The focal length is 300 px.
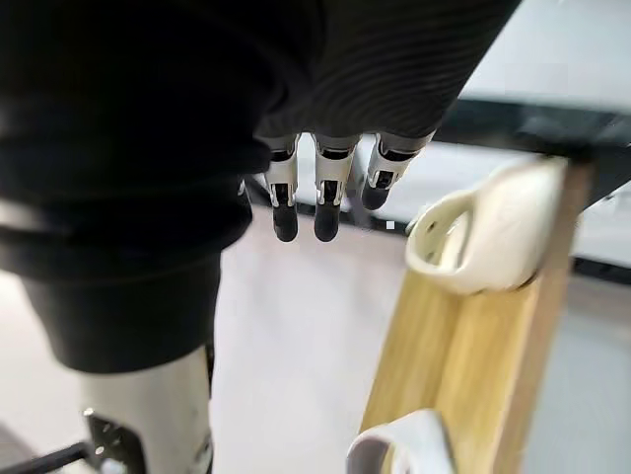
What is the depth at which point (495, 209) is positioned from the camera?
18.4 centimetres

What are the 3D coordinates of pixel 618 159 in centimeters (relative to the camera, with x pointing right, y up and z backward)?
(18.0, 5.1, -16.6)

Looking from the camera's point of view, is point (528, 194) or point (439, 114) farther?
point (528, 194)

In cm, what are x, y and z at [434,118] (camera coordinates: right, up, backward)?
(3.3, 3.4, -7.7)

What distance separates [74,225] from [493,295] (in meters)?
0.250

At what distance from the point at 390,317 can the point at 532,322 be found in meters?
0.229

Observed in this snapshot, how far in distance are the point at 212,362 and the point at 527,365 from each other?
0.593 feet

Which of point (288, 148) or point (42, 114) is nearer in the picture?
point (42, 114)

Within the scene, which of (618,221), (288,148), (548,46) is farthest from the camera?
(618,221)

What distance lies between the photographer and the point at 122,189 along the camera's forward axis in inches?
1.63

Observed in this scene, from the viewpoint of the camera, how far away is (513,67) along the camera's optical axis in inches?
6.62

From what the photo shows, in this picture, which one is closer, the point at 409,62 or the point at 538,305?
the point at 409,62

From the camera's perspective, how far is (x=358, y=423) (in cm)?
38.5

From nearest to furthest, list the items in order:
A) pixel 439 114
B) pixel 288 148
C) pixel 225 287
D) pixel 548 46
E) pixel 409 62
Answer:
pixel 409 62 → pixel 439 114 → pixel 288 148 → pixel 548 46 → pixel 225 287

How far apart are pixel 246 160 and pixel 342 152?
81mm

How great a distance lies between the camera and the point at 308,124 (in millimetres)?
79

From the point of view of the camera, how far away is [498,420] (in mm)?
159

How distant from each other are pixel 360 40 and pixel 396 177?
8.6cm

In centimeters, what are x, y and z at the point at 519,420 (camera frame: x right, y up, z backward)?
(11.1, -9.0, -15.2)

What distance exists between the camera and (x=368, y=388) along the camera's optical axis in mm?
385

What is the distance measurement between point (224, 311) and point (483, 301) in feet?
1.288

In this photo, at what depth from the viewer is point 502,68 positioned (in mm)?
170

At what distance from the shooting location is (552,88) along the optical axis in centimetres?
16.3
